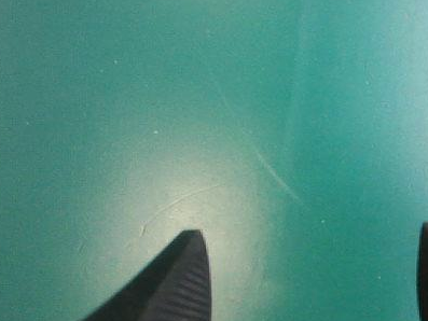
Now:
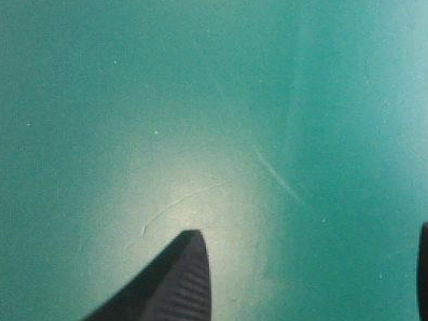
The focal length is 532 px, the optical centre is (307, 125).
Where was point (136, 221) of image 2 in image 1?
[135, 221]
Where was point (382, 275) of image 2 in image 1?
[381, 276]
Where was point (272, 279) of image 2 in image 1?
[271, 280]
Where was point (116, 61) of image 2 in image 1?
[116, 61]
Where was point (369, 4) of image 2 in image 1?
[370, 5]
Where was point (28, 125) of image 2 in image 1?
[27, 124]
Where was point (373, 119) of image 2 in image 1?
[373, 120]
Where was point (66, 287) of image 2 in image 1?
[64, 286]
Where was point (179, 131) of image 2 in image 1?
[179, 131]
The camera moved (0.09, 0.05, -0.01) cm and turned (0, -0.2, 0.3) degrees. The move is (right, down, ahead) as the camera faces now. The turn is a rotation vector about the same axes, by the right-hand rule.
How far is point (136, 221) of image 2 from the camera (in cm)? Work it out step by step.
Same point in image 1: (135, 221)
Lens distortion: small
With the camera's turn undone = (135, 221) rotated by (0, 0.2, -0.3) degrees = (138, 222)
Disparity in x = 138 − 136 = 2 px, too small to triangulate
Depth ≈ 28.8 cm
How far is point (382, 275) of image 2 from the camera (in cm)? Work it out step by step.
Same point in image 1: (381, 276)
Lens distortion: small
With the camera's turn undone = (381, 276) rotated by (0, 0.2, -0.3) degrees = (384, 276)
Disparity in x = 384 − 382 = 2 px, too small to triangulate
Depth ≈ 26.3 cm
